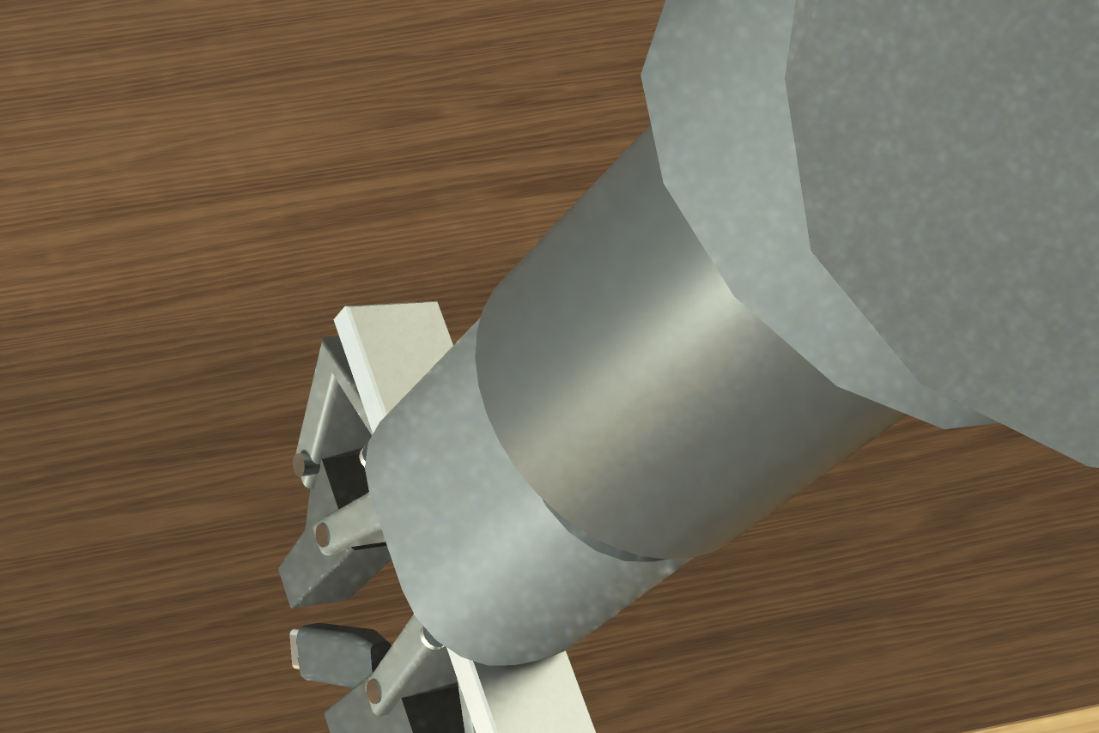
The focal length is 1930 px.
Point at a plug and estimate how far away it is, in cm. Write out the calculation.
Location: (336, 653)
Opposite edges: (335, 684), (342, 626)
Span in pixels = √((342 − 335)² + (684 − 626)²) = 58 px
True span ≈ 1.2 cm
Depth = focal length × true span / span in pixels = 1930 × 1.2 / 58 = 39.9 cm
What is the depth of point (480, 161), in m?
2.03
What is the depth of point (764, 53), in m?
0.22
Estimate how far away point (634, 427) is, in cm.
27.0
